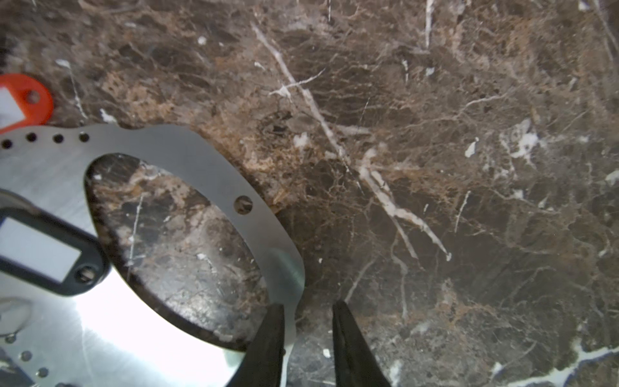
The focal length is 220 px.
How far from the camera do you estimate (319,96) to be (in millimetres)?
122

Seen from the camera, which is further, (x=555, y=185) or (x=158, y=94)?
(x=555, y=185)

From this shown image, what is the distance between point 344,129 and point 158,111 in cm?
9.6

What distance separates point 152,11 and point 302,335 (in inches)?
6.83

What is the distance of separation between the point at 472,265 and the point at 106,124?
0.220 metres

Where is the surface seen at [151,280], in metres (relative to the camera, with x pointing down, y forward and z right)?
(0.040, 0.105, -0.077)

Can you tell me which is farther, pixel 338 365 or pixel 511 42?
pixel 511 42

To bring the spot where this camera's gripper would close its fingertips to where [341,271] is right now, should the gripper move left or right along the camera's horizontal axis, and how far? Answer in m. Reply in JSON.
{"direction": "right", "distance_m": 0.019}

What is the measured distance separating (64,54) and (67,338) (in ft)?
0.395

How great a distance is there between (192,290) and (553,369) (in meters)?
0.250

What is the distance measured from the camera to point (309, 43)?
0.121 metres

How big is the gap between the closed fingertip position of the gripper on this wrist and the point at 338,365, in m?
0.021

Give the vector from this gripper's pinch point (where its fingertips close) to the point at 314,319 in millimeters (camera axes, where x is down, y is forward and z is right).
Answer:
(17, 27, 4)

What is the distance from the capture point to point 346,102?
0.125 meters

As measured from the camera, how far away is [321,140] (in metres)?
0.122

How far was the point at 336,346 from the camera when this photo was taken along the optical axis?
0.287 feet

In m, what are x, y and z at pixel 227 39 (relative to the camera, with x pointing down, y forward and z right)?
(-0.074, 0.112, -0.042)

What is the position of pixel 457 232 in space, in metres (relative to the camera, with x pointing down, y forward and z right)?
(0.025, 0.140, 0.096)

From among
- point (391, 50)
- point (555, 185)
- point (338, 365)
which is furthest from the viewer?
point (555, 185)

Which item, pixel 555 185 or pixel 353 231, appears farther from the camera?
pixel 555 185

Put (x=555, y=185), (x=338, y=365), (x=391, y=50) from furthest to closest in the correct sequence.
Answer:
1. (x=555, y=185)
2. (x=391, y=50)
3. (x=338, y=365)

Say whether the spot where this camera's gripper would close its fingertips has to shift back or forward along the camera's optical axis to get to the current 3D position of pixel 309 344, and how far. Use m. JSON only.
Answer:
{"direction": "forward", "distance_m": 0.026}

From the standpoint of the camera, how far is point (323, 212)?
12.2cm

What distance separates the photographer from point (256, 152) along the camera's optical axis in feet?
0.377

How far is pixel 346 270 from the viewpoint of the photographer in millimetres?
125

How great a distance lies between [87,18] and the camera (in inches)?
3.94

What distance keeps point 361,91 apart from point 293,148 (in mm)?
52
